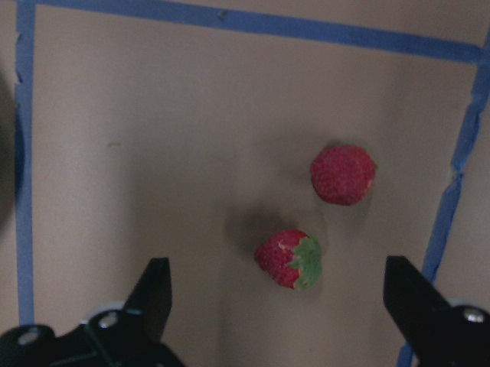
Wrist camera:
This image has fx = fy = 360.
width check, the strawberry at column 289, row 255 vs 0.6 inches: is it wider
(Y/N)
Y.
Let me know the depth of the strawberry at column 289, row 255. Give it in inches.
7.0 inches.
